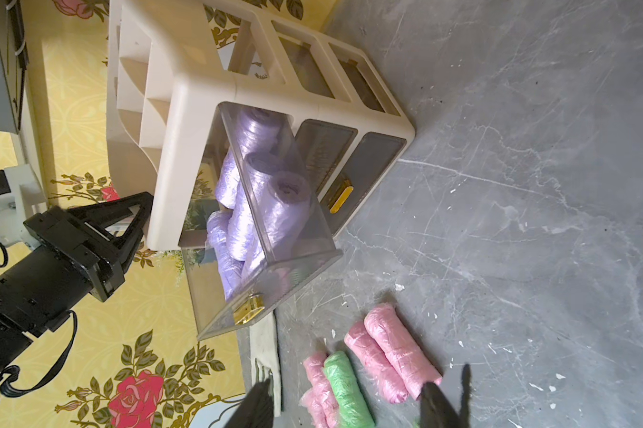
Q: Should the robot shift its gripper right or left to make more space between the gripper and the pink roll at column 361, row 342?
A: Left
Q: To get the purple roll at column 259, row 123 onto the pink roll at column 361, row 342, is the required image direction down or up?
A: Down
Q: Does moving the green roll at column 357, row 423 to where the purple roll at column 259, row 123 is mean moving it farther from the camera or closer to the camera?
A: Closer
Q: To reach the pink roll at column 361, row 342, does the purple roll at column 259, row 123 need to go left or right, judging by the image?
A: Right
